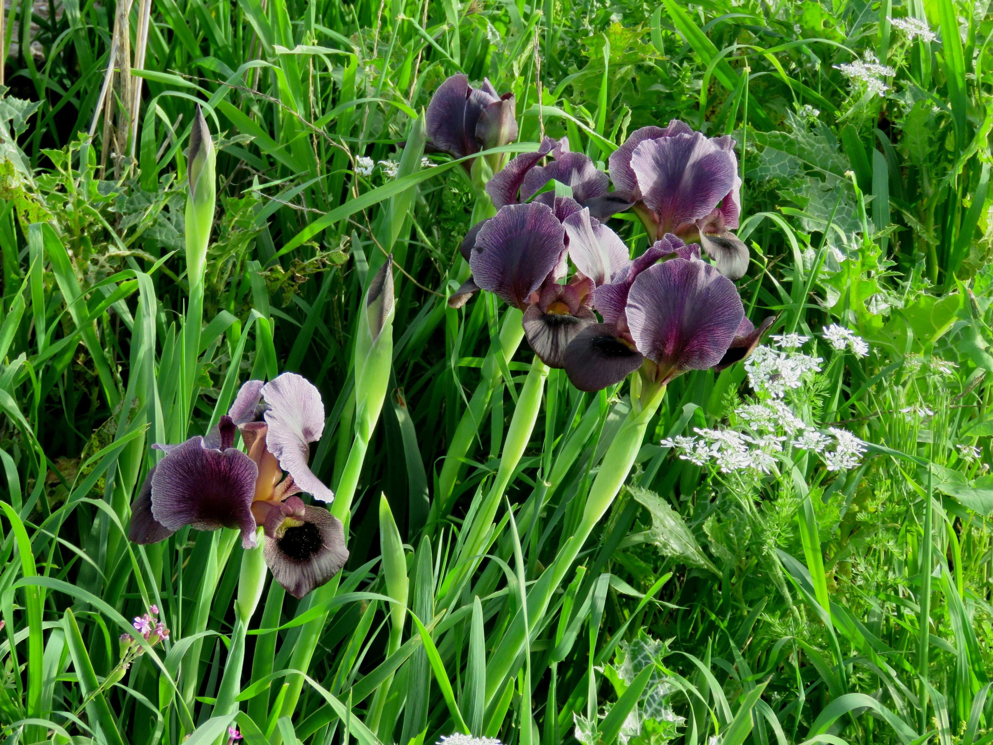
The 3D distance between the white wildflower cluster at 767,441 and the green flower stalk at 363,418 comes to 223 mm.
From where the picture was taken, the green flower stalk at 363,418 is about 626 mm away.
Between the purple iris flower at 252,484 and the white wildflower cluster at 767,441, the greater distance from the camera belongs to the white wildflower cluster.
From where the picture was taken, pixel 844,546 is about 800 mm away.
Of the iris flower stem at 587,524 and pixel 862,484, the one farther from the camera is pixel 862,484.
The distance from the camera to the iris standard petal at 295,428 is 586 mm.
Of pixel 910,323 and pixel 614,257, the one farther from the camera is pixel 910,323.
In the real scene, the purple iris flower at 252,484 and pixel 614,257 are separated by 210 mm, point to point.
